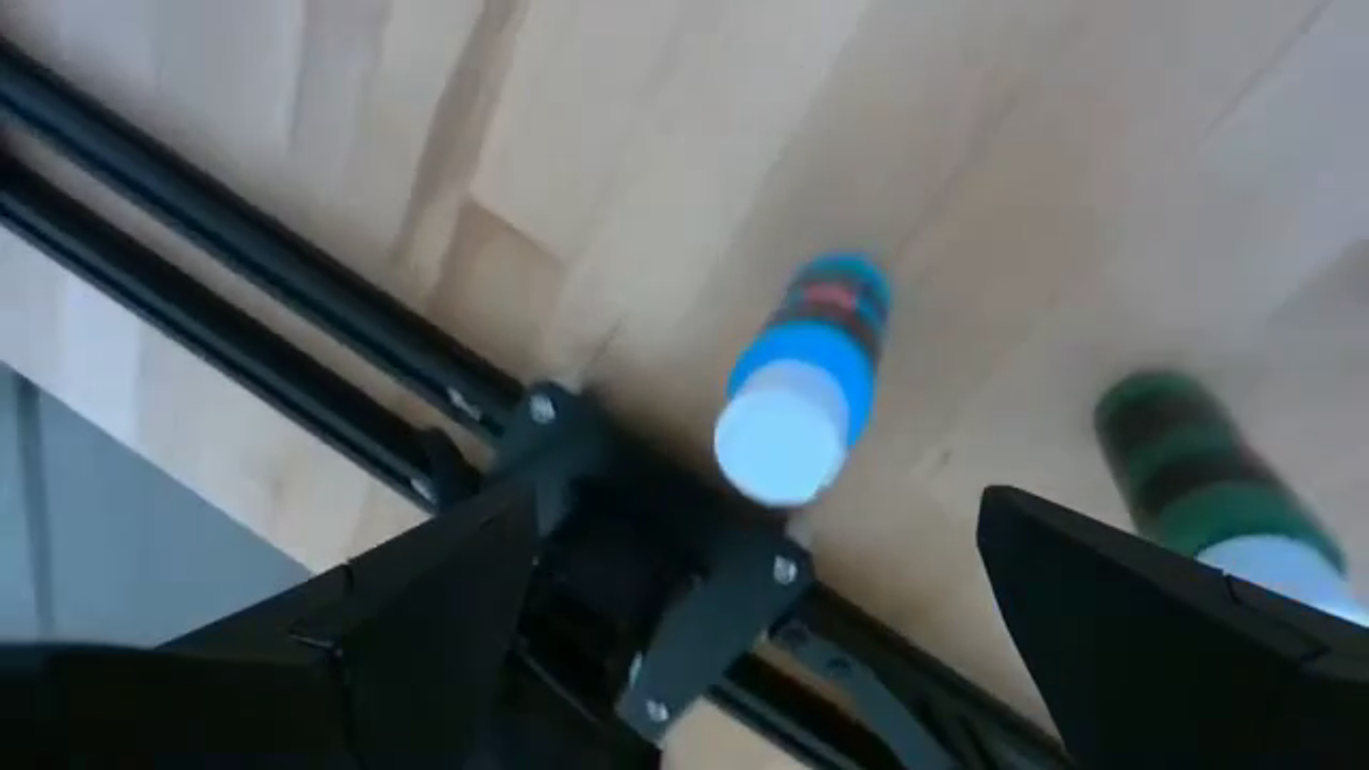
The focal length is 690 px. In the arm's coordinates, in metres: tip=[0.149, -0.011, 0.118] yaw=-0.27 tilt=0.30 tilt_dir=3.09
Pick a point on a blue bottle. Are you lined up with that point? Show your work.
Blue bottle: at (803, 383)
Where the gripper would land: (794, 411)
Offset right in the picture ~ 0.000 m
Offset up in the picture ~ 0.003 m
Picture right, in the arm's axes = (cos(yaw), sin(yaw)) = (cos(-0.27), sin(-0.27)) = (0.964, -0.267)
Picture up, in the arm's axes = (-sin(yaw), cos(yaw)) = (0.267, 0.964)
Move = offset right * picture right + offset up * picture up = 0.000 * (0.964, -0.267) + 0.003 * (0.267, 0.964) = (0.001, 0.003) m
Target = tip + move = (0.149, -0.011) + (0.001, 0.003) = (0.150, -0.008) m
Length of the move = sqrt(0.001**2 + 0.003**2) = 0.003 m
Lined up (within 0.02 m)? 0.003 < 0.02, so yes
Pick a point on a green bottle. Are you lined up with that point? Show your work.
Green bottle: at (1209, 475)
Where the gripper would land: (794, 411)
Offset right in the picture ~ 0.092 m
Offset up in the picture ~ -0.021 m
Picture right, in the arm's axes = (cos(yaw), sin(yaw)) = (cos(-0.27), sin(-0.27)) = (0.964, -0.267)
Picture up, in the arm's axes = (-sin(yaw), cos(yaw)) = (0.267, 0.964)
Move = offset right * picture right + offset up * picture up = 0.092 * (0.964, -0.267) + (-0.021) * (0.267, 0.964) = (0.083, -0.045) m
Target = tip + move = (0.149, -0.011) + (0.083, -0.045) = (0.232, -0.056) m
Length of the move = sqrt(0.083**2 + (-0.045)**2) = 0.094 m
Lined up (within 0.02 m)? 0.094 >= 0.02, so no
